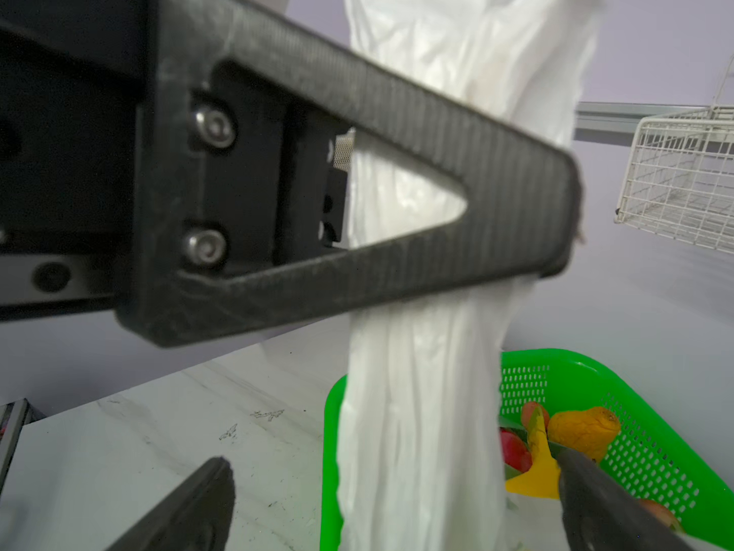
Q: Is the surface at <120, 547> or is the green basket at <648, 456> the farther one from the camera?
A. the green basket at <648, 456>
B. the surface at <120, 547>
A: A
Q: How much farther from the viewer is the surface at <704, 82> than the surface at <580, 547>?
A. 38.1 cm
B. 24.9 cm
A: B
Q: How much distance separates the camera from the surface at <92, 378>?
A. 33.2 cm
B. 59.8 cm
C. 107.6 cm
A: B
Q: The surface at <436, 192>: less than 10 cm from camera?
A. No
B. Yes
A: B
